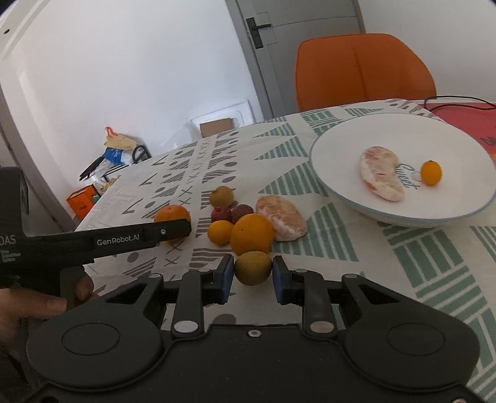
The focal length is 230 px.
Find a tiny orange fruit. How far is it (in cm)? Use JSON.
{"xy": [431, 172], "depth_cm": 17.8}
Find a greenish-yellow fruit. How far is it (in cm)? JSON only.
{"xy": [252, 268], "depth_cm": 12.5}
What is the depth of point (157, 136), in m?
1.713
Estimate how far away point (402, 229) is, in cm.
16.8
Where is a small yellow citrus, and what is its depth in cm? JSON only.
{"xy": [220, 232], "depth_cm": 21.3}
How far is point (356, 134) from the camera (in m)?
0.261
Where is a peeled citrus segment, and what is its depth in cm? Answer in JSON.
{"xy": [282, 221], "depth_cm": 19.8}
